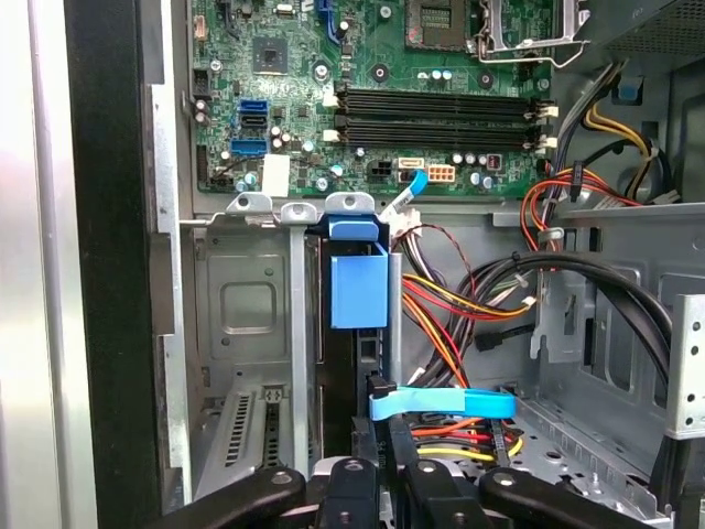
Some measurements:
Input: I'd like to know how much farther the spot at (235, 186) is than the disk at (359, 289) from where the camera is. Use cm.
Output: 12.6
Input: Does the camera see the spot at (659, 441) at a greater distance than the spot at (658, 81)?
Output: No.
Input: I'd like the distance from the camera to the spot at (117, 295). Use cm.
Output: 12.7
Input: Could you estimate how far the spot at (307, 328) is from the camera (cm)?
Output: 15.8
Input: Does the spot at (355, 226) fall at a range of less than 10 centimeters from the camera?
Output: No.
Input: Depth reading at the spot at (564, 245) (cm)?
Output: 32.4
